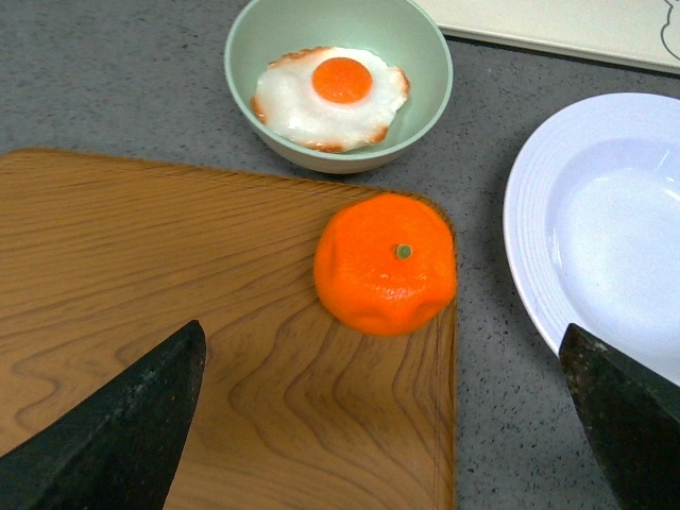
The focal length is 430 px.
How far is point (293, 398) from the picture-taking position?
22.7 cm

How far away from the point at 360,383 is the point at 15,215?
220mm

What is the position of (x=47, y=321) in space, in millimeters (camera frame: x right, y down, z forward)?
(-157, 32, 226)

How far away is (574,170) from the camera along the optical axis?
10.92 inches

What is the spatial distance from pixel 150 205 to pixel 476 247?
0.204 m

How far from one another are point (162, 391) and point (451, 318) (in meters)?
0.195

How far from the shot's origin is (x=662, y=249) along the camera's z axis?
0.281 m

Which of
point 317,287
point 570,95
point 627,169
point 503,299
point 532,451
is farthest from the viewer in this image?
point 570,95

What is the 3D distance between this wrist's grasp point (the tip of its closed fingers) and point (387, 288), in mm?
91

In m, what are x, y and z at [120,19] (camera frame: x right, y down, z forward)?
(-0.161, -0.178, 0.310)

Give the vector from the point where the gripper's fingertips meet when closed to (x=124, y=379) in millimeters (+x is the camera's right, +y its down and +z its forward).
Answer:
(-49, 3, -25)

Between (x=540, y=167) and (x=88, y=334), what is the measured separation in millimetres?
281

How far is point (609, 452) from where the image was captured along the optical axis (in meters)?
0.084

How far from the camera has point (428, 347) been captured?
241 mm

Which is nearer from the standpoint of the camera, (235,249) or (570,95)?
(235,249)

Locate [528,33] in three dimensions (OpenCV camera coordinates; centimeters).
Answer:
(15.2, -18.3, 33.8)

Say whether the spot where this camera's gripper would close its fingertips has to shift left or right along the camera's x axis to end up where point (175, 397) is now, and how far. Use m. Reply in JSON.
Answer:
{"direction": "left", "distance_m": 0.043}

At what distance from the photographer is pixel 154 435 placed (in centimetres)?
7.8

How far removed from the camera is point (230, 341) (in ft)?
0.760

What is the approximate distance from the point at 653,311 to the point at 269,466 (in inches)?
9.87

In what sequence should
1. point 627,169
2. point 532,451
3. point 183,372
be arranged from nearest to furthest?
1. point 183,372
2. point 532,451
3. point 627,169

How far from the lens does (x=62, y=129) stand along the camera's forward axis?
0.275 m

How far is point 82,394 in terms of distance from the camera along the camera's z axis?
0.217 meters

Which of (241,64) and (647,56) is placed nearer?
(241,64)

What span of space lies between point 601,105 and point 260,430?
0.299m

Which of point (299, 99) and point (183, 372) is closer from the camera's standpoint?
point (183, 372)

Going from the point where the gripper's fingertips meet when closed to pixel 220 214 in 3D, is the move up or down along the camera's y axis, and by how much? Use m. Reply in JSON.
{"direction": "up", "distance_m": 0.047}
